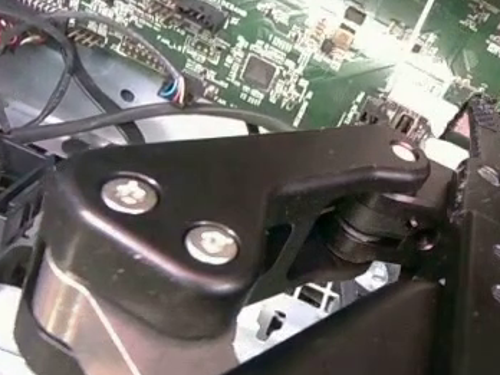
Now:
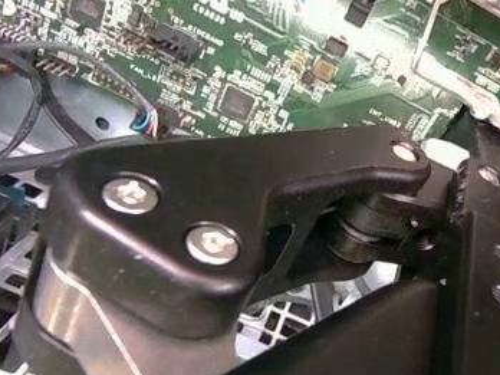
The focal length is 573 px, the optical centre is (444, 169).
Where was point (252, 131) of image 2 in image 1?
[272, 101]
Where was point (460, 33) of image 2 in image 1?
[473, 2]
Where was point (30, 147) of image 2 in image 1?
[58, 118]
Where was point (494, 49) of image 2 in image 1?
out of view
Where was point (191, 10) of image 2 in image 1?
out of view
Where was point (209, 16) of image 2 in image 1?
out of view
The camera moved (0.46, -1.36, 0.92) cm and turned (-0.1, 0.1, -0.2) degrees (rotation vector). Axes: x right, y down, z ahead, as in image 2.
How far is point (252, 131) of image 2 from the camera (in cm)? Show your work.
Same point in image 1: (272, 101)
Lens distortion: small
With the camera's turn undone = (272, 101) rotated by (0.1, -0.1, 0.2) degrees = (271, 99)
Shift in y = 99 - 131 = -32 px
Pixels from centre = 99 - 169 = -70 px
Depth = (focal length · move down - pixels from centre · move ahead) / shift = (573 · (-1.36) - (-70) · 0.92) / (-32) = (-779.28 - (-64.4)) / (-32) = -714.88 / (-32) = 22.3 cm
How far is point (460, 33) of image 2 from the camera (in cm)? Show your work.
Same point in image 1: (473, 2)
Lens distortion: small
With the camera's turn undone = (473, 2) rotated by (0.1, -0.1, 0.2) degrees = (473, 1)
Shift in y = 1 - 33 = -32 px
Pixels from centre = 1 - 169 = -168 px
Depth = (focal length · move down - pixels from centre · move ahead) / shift = (573 · (-1.36) - (-168) · 0.92) / (-32) = (-779.28 - (-154.56)) / (-32) = -624.72 / (-32) = 19.5 cm
